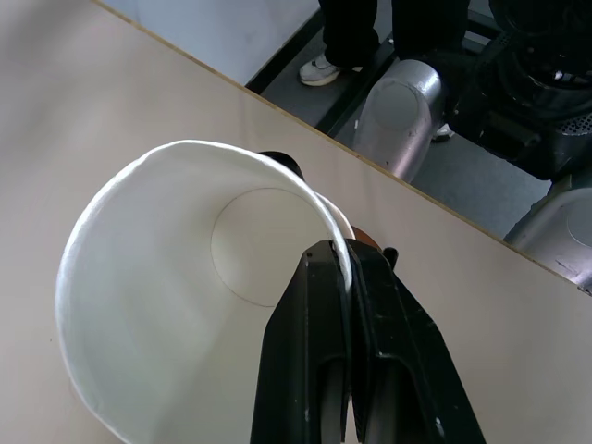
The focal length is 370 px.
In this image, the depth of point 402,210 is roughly 270 mm.
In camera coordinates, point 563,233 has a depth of 366 mm.
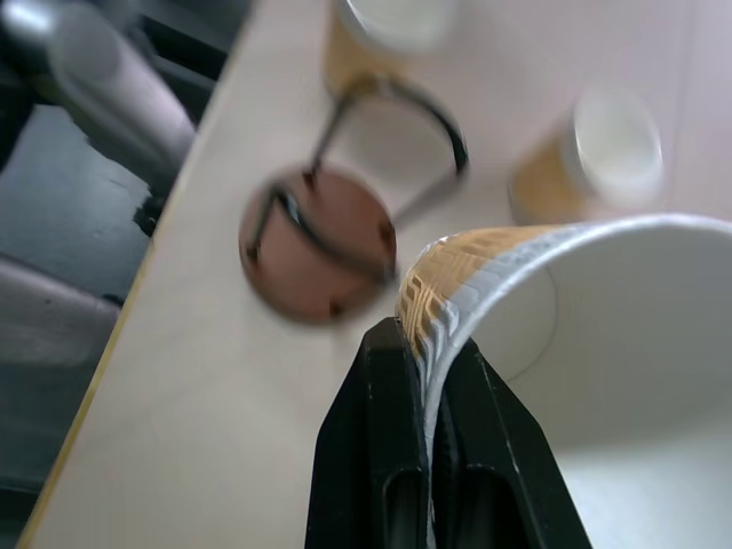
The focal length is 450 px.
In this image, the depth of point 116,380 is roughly 259 mm.
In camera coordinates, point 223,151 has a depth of 302 mm.
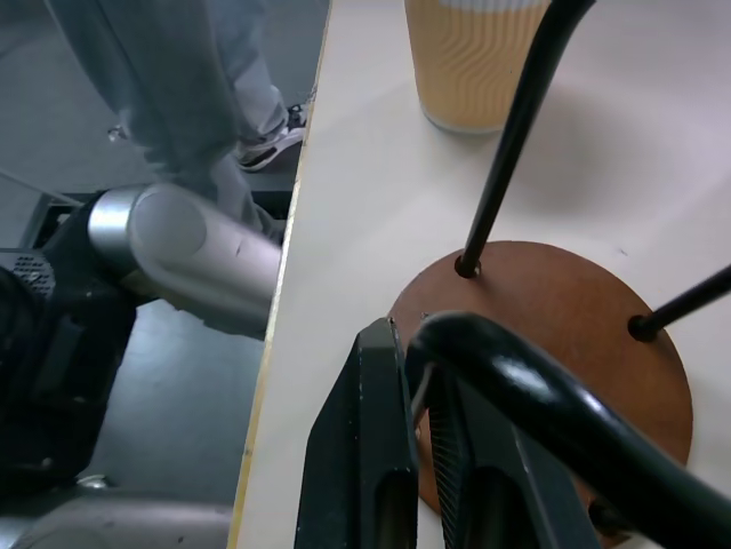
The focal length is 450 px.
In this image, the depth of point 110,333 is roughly 283 mm.
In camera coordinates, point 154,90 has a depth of 707 mm.
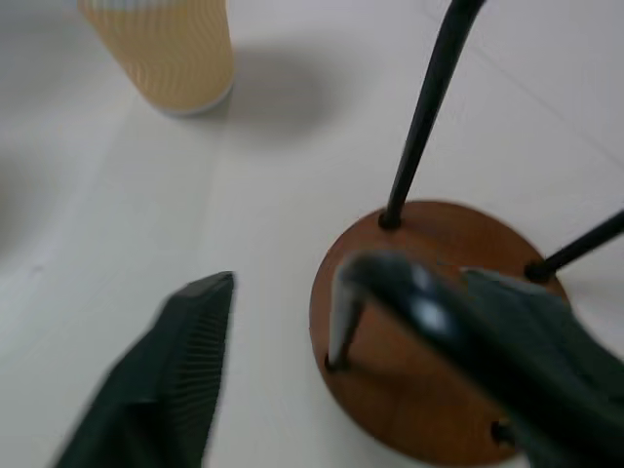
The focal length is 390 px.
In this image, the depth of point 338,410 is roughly 150 mm.
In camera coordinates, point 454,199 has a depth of 181 mm.
